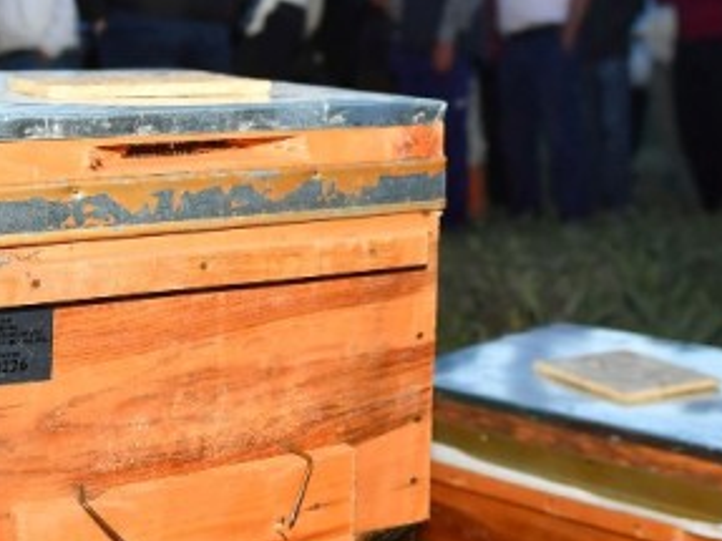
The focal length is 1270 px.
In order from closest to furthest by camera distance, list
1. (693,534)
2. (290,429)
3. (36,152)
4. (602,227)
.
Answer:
(36,152), (290,429), (693,534), (602,227)

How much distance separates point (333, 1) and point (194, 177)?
6035 millimetres

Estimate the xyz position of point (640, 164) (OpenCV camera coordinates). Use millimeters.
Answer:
(3060, -1178, 14135)

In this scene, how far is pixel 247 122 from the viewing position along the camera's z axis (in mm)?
1784

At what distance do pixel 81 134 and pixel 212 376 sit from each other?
41cm

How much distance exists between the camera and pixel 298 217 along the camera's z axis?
1862 mm

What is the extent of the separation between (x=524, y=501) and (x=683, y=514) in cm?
35

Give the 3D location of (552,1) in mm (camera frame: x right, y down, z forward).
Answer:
(1145, -1616, 7573)

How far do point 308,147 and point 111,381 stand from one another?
0.44 meters

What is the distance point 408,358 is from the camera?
2.05 metres

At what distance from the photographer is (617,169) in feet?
30.4

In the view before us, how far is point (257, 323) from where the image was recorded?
1.86 meters

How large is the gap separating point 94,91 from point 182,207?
0.32 m

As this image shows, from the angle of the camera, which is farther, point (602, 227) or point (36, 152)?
point (602, 227)

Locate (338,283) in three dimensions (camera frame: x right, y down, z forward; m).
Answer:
(-0.04, 0.02, 1.94)

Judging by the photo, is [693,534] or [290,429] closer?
[290,429]

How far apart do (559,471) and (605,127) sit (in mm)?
6762

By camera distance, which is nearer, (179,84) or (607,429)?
(179,84)

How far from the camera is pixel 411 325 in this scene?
2.04 m

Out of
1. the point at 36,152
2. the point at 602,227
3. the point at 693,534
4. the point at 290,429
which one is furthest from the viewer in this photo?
the point at 602,227

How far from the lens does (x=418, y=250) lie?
199 centimetres

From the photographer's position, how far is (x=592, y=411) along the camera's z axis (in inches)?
107

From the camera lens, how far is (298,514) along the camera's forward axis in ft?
6.29
